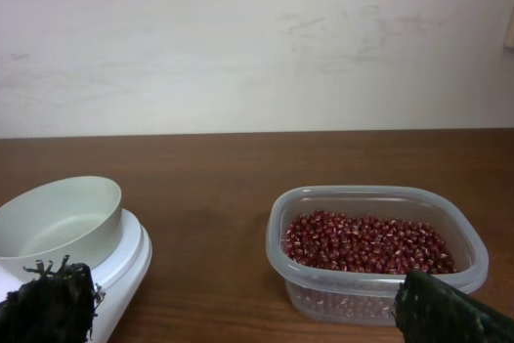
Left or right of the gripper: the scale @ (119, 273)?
left

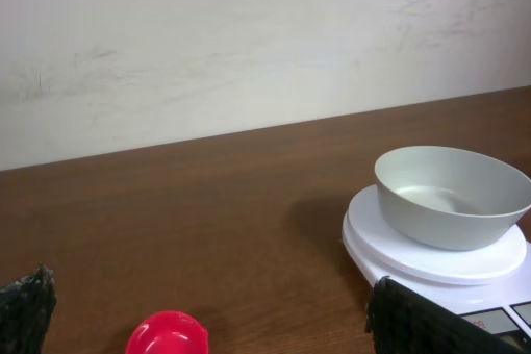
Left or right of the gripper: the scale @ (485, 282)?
right

